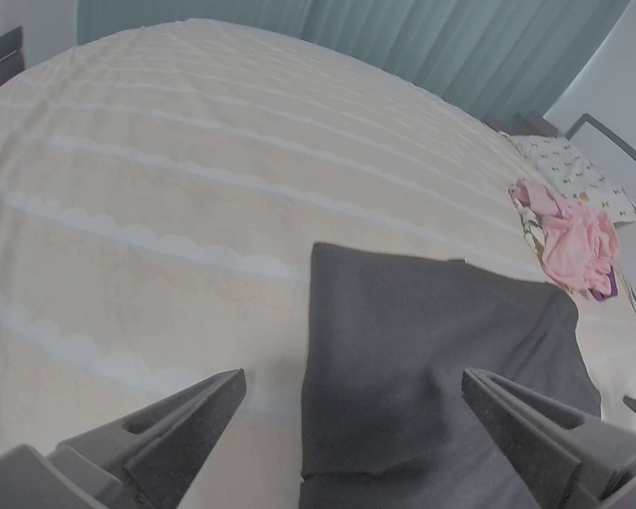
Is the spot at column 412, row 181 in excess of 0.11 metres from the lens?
Yes
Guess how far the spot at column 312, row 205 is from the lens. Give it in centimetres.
From where the picture was taken, the spot at column 312, row 205 is about 19.6 centimetres away.
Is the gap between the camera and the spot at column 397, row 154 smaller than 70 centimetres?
Yes
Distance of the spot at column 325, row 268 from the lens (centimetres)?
In camera coordinates, the spot at column 325, row 268 has a depth of 13.7 centimetres.
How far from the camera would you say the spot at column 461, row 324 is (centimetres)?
The camera sees the spot at column 461, row 324 at a depth of 13.4 centimetres.
